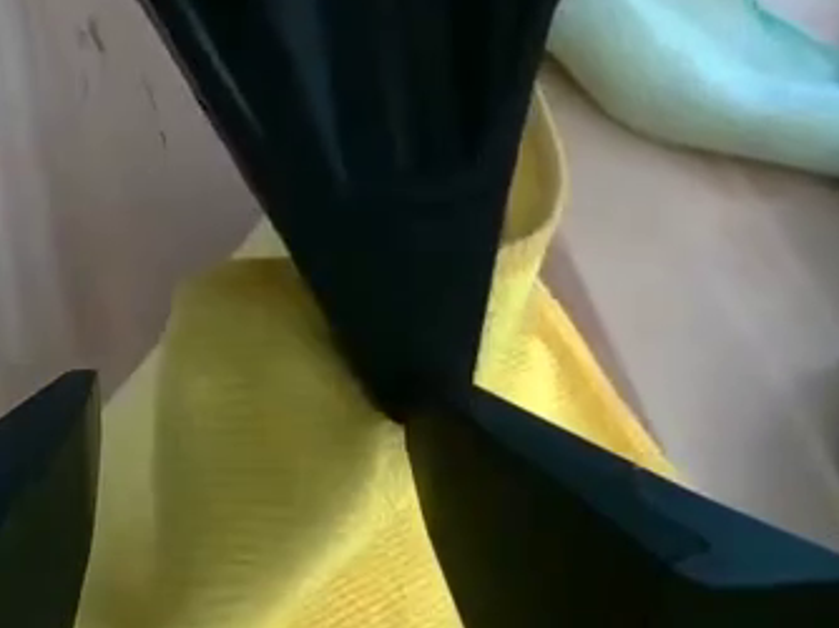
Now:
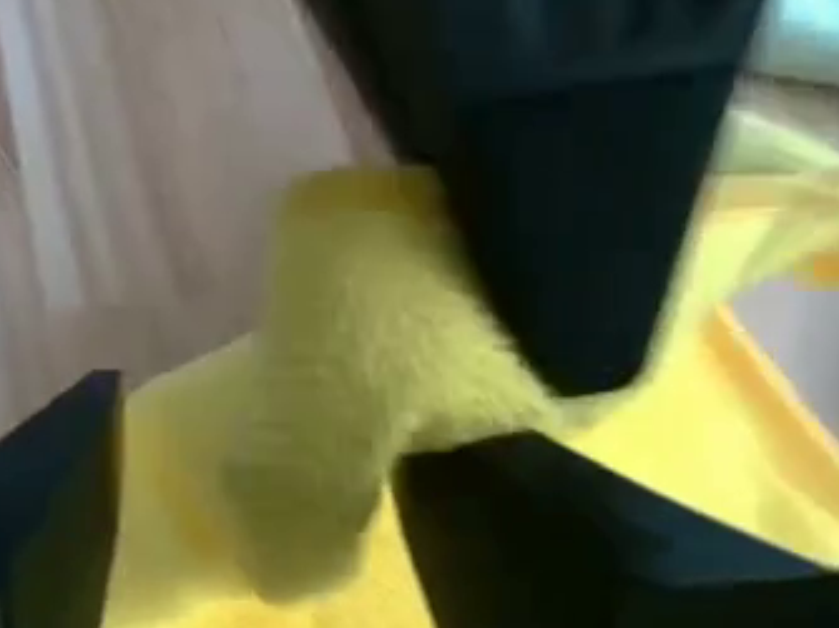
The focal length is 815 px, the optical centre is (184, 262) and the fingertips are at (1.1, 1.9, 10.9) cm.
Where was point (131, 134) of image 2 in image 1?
[49, 195]
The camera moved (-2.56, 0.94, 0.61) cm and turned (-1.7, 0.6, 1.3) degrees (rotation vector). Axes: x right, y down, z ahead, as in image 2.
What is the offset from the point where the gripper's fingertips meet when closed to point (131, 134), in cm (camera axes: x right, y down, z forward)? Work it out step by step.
Match in image 1: (49, 195)
Lens distortion: small
With the camera's turn undone = (49, 195) rotated by (1.7, -0.6, -1.3) degrees = (38, 174)
Parallax in x = 38 − 131 = -93 px
Pixels from centre = 38 − 184 = -146 px
Depth = (focal length × move right − pixels from centre × move ahead) ÷ parallax = (815 × (-2.56) − (-146) × 0.61) ÷ (-93) = (-2086.4 − (-89.06)) ÷ (-93) = -1997.34 ÷ (-93) = 21.5 cm
Right of the camera = (x − centre x) × depth ÷ focal length = (131 − 184) × 21.5 ÷ 815 = -1.4 cm
Down from the camera = (y − centre y) × depth ÷ focal length = (134 − 262) × 21.5 ÷ 815 = -3.4 cm
Offset = (right, down, depth) − fingertips = (-1.4, -3.4, 21.5) − (1.1, 1.9, 10.9) = (-2.5, -5.3, 10.6) cm
Between the fingers? no
